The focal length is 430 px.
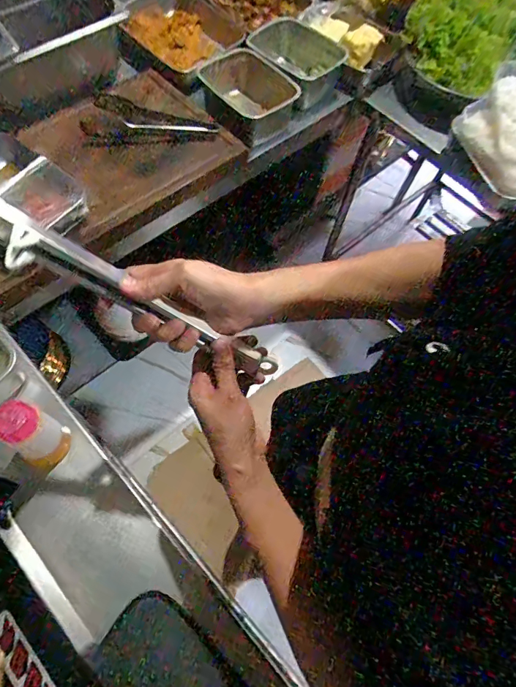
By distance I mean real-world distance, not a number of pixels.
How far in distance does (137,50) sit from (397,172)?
1177mm

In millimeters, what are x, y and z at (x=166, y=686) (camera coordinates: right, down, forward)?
(-103, 379, 469)

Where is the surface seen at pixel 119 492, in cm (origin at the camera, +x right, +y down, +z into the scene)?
(-18.6, 20.0, 56.2)

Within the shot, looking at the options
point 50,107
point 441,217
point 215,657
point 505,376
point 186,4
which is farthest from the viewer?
point 441,217

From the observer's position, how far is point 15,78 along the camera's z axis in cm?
73.3

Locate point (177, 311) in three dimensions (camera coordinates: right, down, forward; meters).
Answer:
(-0.074, -0.029, 0.385)

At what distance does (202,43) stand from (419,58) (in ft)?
1.73

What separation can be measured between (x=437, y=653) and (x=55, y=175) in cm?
82.2

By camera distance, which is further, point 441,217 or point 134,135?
point 441,217

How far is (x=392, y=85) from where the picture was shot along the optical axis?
2.810 feet

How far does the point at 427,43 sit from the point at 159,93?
0.52 meters

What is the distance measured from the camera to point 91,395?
25.22 inches

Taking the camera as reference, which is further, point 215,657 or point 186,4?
point 186,4

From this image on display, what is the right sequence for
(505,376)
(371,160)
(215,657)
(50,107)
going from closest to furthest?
(505,376), (215,657), (50,107), (371,160)

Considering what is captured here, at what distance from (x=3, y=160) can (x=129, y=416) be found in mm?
505

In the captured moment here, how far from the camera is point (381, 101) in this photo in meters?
0.90

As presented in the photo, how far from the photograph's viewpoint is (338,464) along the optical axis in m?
0.48

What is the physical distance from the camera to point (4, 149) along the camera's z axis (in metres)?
0.71

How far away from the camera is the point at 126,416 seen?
63.9 cm

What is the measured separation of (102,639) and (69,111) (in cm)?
82.5

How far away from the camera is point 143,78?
867 millimetres

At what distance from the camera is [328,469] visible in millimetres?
490

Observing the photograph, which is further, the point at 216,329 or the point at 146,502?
the point at 146,502
